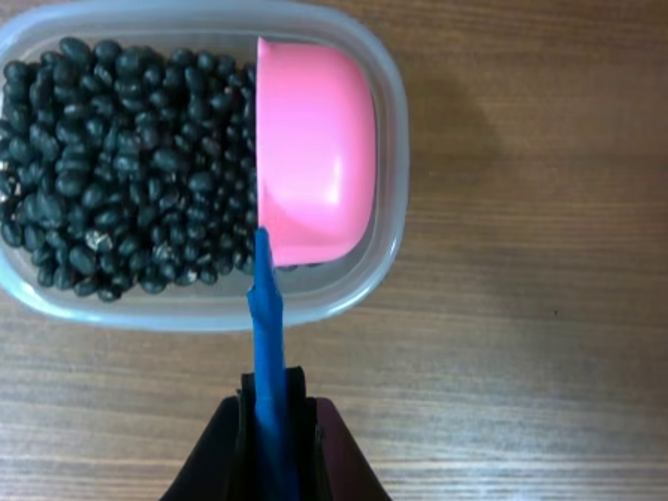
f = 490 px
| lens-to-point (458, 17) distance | 0.247 m |
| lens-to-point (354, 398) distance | 0.270 m |
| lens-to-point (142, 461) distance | 0.259 m |
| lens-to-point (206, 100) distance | 0.192 m |
